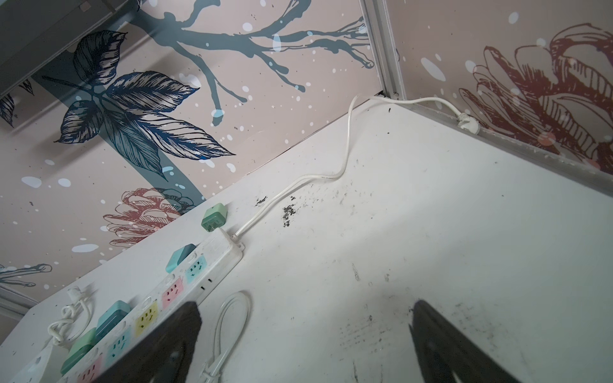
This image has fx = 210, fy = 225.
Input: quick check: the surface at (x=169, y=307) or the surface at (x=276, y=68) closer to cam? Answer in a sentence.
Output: In the depth comparison of the surface at (x=169, y=307) and the surface at (x=276, y=68), the closer one is the surface at (x=169, y=307).
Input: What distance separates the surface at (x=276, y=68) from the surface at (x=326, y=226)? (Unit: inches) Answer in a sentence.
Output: The real-world distance between the surface at (x=276, y=68) and the surface at (x=326, y=226) is approximately 14.7in.
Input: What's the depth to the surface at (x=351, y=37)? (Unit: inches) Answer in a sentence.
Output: The z-distance from the camera to the surface at (x=351, y=37) is 19.3in.
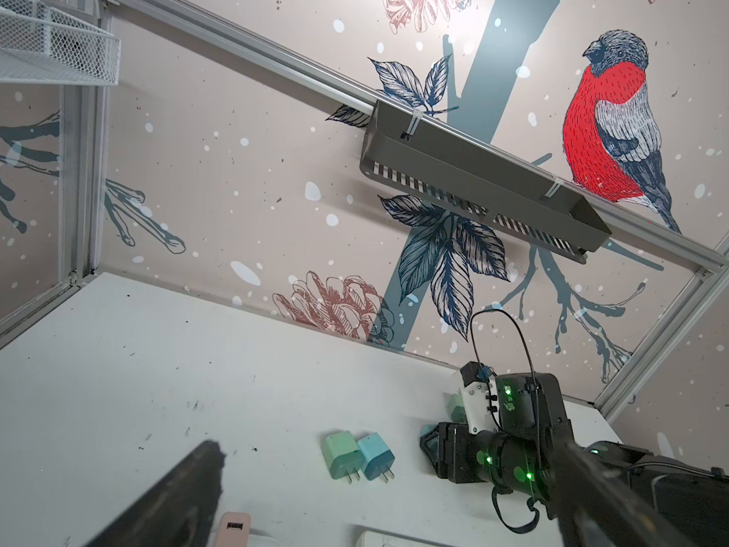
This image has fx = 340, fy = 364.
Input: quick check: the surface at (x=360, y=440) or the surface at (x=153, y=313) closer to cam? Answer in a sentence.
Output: In the depth comparison of the surface at (x=360, y=440) and the surface at (x=153, y=313), the closer one is the surface at (x=360, y=440).
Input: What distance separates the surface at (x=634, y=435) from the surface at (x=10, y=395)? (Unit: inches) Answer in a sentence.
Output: The real-world distance between the surface at (x=634, y=435) and the surface at (x=10, y=395) is approximately 44.7in.
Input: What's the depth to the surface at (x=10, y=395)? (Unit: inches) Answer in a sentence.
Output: The z-distance from the camera to the surface at (x=10, y=395) is 16.0in.
